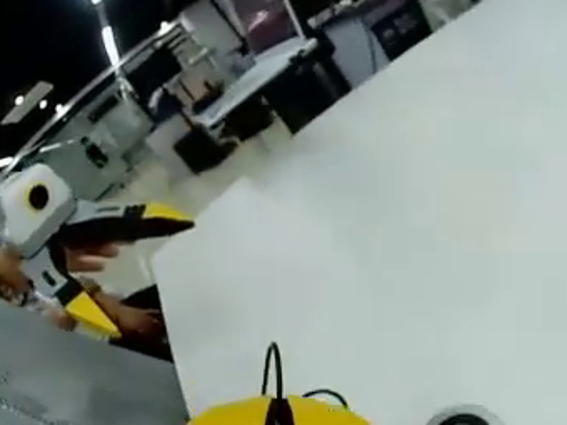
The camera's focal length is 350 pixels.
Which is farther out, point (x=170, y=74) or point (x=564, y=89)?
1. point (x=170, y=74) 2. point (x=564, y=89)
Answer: 1.
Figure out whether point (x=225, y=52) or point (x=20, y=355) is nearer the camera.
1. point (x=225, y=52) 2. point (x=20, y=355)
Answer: 2.
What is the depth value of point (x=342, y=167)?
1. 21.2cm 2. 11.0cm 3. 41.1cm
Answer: 3.
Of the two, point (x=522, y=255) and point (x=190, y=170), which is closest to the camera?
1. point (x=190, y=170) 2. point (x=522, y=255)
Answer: 2.
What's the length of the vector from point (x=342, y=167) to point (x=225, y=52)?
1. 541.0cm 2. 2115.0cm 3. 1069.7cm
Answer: 1.
